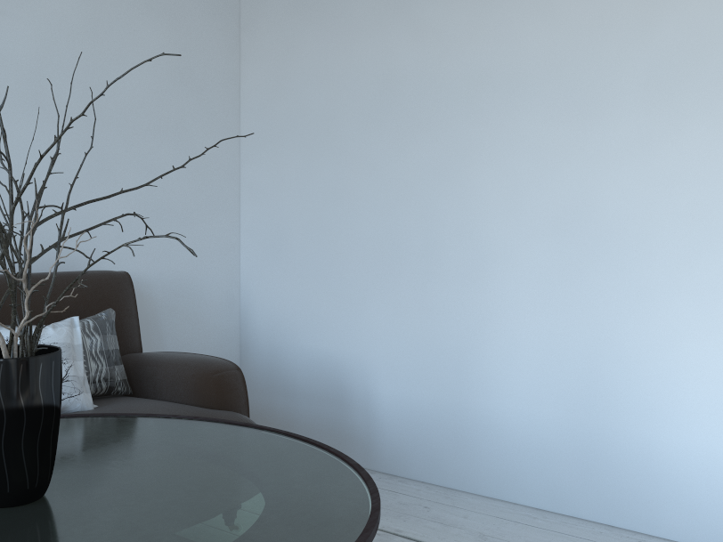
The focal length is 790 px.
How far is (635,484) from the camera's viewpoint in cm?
262

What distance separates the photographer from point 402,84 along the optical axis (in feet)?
10.2

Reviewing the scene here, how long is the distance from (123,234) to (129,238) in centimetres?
3

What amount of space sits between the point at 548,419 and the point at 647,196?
84 cm

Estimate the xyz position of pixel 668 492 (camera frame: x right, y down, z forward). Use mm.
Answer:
(991, 716, 2554)

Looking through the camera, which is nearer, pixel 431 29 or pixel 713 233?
pixel 713 233

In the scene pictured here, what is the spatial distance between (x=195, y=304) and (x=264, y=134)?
2.68 feet

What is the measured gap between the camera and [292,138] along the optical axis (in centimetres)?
344

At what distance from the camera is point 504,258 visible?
287 centimetres

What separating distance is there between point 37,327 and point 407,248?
1.88 m

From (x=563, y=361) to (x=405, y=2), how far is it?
1.50 m

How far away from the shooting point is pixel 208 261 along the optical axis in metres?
3.50

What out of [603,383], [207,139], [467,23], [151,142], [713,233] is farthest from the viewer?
[207,139]

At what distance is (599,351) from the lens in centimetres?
267

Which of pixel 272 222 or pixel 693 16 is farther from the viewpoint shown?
pixel 272 222

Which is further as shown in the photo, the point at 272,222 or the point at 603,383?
the point at 272,222

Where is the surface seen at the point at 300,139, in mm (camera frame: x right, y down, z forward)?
(-264, -570, 3418)

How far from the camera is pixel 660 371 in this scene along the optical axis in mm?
2557

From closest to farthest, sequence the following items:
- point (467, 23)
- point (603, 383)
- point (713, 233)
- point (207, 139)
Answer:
1. point (713, 233)
2. point (603, 383)
3. point (467, 23)
4. point (207, 139)

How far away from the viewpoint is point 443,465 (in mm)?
3050

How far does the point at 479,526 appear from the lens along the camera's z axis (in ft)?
8.69

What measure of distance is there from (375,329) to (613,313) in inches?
38.6

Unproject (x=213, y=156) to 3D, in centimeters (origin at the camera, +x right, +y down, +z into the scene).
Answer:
(-66, -51, 350)
